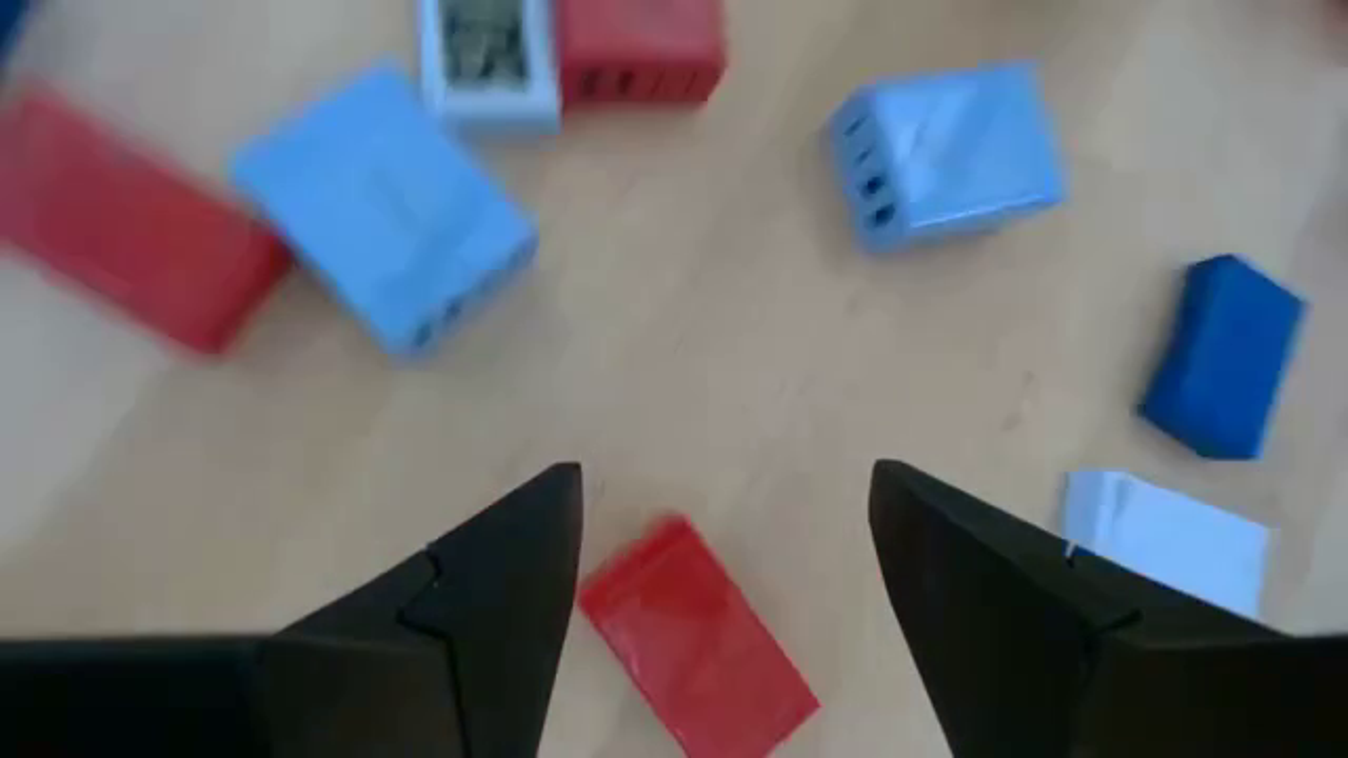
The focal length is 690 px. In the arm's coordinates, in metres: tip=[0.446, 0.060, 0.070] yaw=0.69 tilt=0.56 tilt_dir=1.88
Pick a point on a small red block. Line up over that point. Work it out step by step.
Small red block: at (696, 628)
Going straight down, the gripper lands at: (639, 487)
Gap right in the image ~ 0.012 m
Gap up in the image ~ -0.036 m
Image right, in the arm's axes = (cos(yaw), sin(yaw)) = (cos(0.69), sin(0.69)) = (0.771, 0.637)
Image up, in the arm's axes = (-sin(yaw), cos(yaw)) = (-0.637, 0.771)
Move = gap right * image right + gap up * image up = 0.012 * (0.771, 0.637) + (-0.036) * (-0.637, 0.771) = (0.032, -0.020) m
New position = tip + move = (0.446, 0.060) + (0.032, -0.020) = (0.478, 0.040) m
Distance to move = sqrt(0.032**2 + (-0.020)**2) = 0.038 m
Lined up to begin with (within 0.02 m)? 0.038 >= 0.02, so no
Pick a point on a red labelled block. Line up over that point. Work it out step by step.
Red labelled block: at (569, 51)
Going straight down, the gripper lands at: (639, 487)
Gap right in the image ~ -0.025 m
Gap up in the image ~ 0.108 m
Image right, in the arm's axes = (cos(yaw), sin(yaw)) = (cos(0.69), sin(0.69)) = (0.771, 0.637)
Image up, in the arm's axes = (-sin(yaw), cos(yaw)) = (-0.637, 0.771)
Move = gap right * image right + gap up * image up = -0.025 * (0.771, 0.637) + 0.108 * (-0.637, 0.771) = (-0.088, 0.067) m
New position = tip + move = (0.446, 0.060) + (-0.088, 0.067) = (0.358, 0.127) m
Distance to move = sqrt((-0.088)**2 + 0.067**2) = 0.111 m
Lined up to begin with (within 0.02 m)? 0.111 >= 0.02, so no
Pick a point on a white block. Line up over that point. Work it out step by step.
White block: at (1165, 540)
Going straight down, the gripper lands at: (639, 487)
Gap right in the image ~ 0.162 m
Gap up in the image ~ -0.016 m
Image right, in the arm's axes = (cos(yaw), sin(yaw)) = (cos(0.69), sin(0.69)) = (0.771, 0.637)
Image up, in the arm's axes = (-sin(yaw), cos(yaw)) = (-0.637, 0.771)
Move = gap right * image right + gap up * image up = 0.162 * (0.771, 0.637) + (-0.016) * (-0.637, 0.771) = (0.135, 0.091) m
New position = tip + move = (0.446, 0.060) + (0.135, 0.091) = (0.581, 0.151) m
Distance to move = sqrt(0.135**2 + 0.091**2) = 0.163 m
Lined up to begin with (within 0.02 m)? 0.163 >= 0.02, so no
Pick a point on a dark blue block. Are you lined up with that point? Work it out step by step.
Dark blue block: at (1220, 352)
Going straight down, the gripper lands at: (639, 487)
Gap right in the image ~ 0.188 m
Gap up in the image ~ 0.043 m
Image right, in the arm's axes = (cos(yaw), sin(yaw)) = (cos(0.69), sin(0.69)) = (0.771, 0.637)
Image up, in the arm's axes = (-sin(yaw), cos(yaw)) = (-0.637, 0.771)
Move = gap right * image right + gap up * image up = 0.188 * (0.771, 0.637) + 0.043 * (-0.637, 0.771) = (0.118, 0.153) m
New position = tip + move = (0.446, 0.060) + (0.118, 0.153) = (0.564, 0.213) m
Distance to move = sqrt(0.118**2 + 0.153**2) = 0.193 m
Lined up (within 0.02 m)? 0.193 >= 0.02, so no
